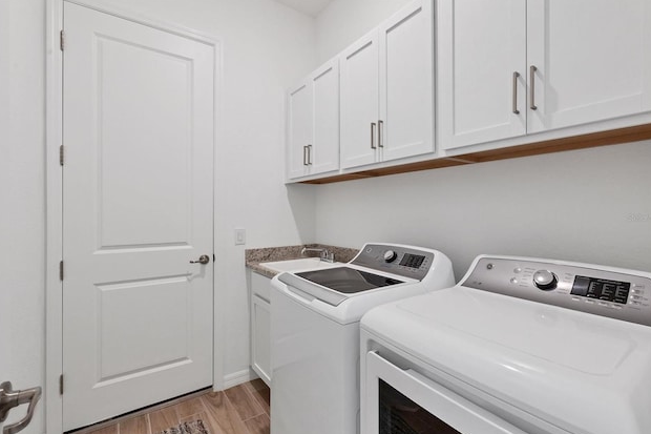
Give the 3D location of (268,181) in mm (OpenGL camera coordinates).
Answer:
(-445, 279, -2394)

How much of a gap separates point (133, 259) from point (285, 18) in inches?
83.3

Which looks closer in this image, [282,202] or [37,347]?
[37,347]

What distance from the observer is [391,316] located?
918 mm

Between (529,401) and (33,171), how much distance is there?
6.33 feet

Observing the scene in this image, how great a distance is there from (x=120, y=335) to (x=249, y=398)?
2.98ft

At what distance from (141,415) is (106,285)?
2.74 ft

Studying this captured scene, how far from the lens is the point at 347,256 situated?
224cm

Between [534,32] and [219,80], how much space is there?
6.17 ft

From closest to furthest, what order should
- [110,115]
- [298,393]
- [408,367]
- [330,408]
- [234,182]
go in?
[408,367]
[330,408]
[298,393]
[110,115]
[234,182]

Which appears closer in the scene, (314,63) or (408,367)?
(408,367)

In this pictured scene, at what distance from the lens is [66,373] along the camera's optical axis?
1.72 metres

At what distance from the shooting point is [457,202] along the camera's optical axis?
155cm

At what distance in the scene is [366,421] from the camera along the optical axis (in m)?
0.93

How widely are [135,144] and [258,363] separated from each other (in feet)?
5.38

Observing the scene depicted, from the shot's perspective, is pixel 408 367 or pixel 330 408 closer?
pixel 408 367

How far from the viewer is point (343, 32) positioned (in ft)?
7.46

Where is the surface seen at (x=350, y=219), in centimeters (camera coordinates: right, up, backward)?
(18, -2, -225)

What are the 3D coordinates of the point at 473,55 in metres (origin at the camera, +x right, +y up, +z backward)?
(0.56, 0.61, -1.15)

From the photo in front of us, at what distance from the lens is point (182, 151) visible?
2038 mm

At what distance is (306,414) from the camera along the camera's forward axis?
1.21m

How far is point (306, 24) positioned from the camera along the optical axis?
2577mm

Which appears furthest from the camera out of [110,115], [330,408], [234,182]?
[234,182]
